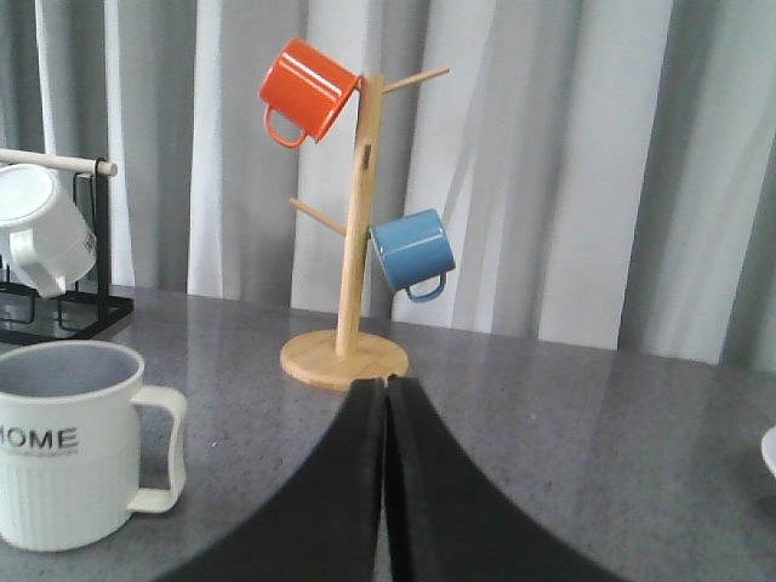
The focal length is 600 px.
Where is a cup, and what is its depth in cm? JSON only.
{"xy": [57, 443], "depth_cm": 31.0}
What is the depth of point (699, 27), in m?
0.66
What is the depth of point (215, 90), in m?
0.69
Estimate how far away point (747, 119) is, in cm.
64.8
